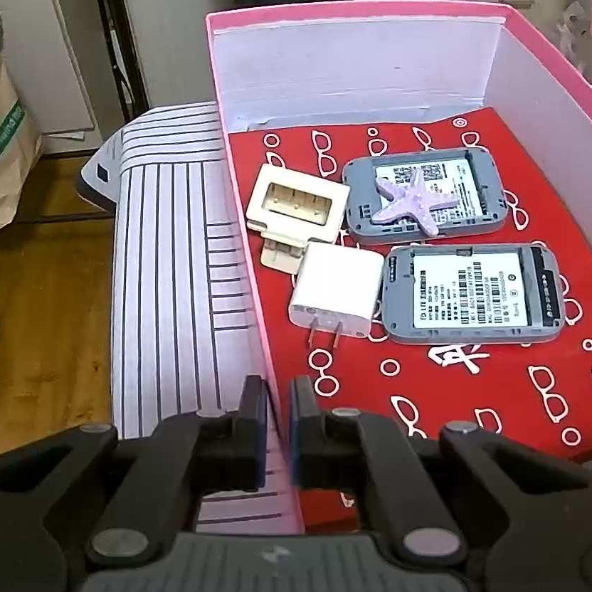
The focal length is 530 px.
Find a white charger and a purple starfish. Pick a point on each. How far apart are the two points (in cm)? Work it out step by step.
White charger: at (338, 279), depth ~ 26.9 cm
Purple starfish: at (413, 199), depth ~ 29.5 cm
Gap across the image ~ 6.5 cm
Depth gap = 29.5 - 26.9 = 2.6 cm
Total distance = sqrt(gap across the image**2 + depth gap**2) = sqrt(6.5**2 + 2.6**2) = 7.0 cm
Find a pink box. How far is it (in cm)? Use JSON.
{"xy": [409, 61], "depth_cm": 33.2}
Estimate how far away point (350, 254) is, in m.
0.277
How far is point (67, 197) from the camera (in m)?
1.271
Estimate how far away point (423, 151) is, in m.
0.324
